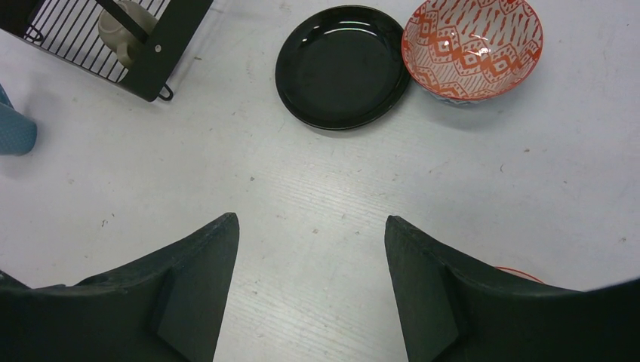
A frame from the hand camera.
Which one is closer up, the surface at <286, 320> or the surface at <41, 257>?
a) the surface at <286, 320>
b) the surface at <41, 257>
a)
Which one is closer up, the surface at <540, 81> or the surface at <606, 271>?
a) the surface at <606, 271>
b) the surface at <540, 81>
a)
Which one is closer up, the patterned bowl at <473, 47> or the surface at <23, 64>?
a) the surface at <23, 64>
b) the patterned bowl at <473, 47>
b)
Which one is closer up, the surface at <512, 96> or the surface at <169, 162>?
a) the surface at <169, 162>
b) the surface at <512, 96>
b)
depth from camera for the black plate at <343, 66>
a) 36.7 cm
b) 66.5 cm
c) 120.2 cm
a)
